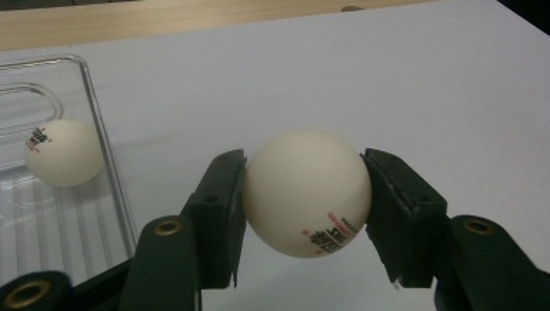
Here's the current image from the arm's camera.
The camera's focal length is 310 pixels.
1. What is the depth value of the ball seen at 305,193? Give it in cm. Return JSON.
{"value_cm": 6.9}
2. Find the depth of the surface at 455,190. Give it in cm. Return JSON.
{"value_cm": 24.9}
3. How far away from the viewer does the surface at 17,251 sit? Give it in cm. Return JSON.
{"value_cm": 16.9}
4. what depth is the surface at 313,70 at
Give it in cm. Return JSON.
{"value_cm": 30.7}
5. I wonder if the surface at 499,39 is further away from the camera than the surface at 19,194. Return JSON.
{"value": true}
